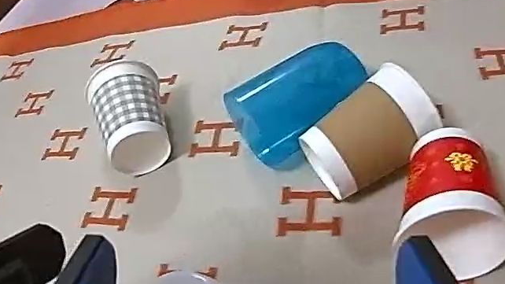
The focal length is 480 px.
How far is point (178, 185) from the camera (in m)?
0.389
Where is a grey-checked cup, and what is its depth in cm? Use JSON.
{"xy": [128, 116], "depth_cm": 38.2}
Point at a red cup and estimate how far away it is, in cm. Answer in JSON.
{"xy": [451, 197], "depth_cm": 23.9}
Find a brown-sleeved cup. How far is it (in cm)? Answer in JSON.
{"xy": [373, 130], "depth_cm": 30.7}
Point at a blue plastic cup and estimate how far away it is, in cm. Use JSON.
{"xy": [294, 97], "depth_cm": 35.1}
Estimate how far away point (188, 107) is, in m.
0.460
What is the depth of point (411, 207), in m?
0.259
